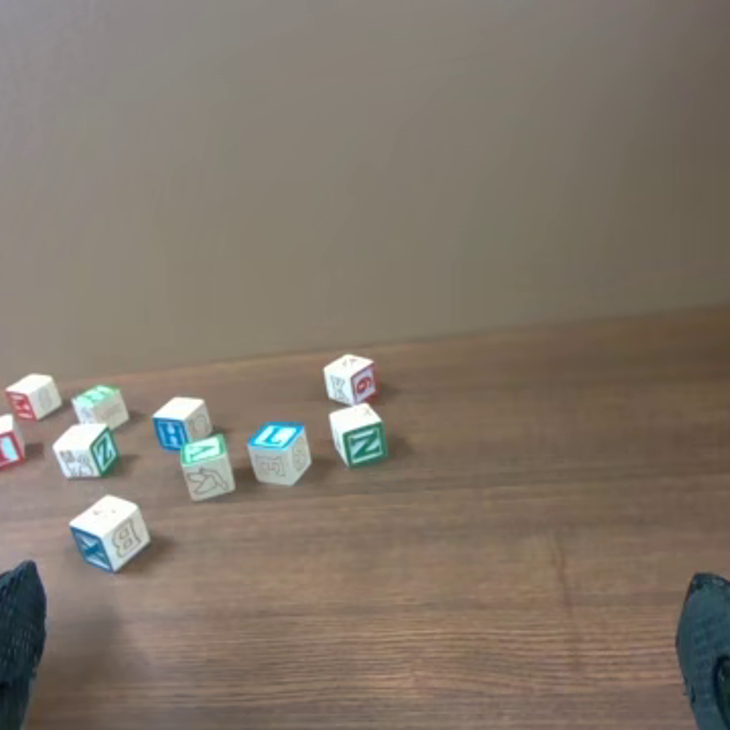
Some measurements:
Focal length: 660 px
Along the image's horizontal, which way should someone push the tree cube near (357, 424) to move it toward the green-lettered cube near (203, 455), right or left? Left.
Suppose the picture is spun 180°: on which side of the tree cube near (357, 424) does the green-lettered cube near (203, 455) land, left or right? Right.
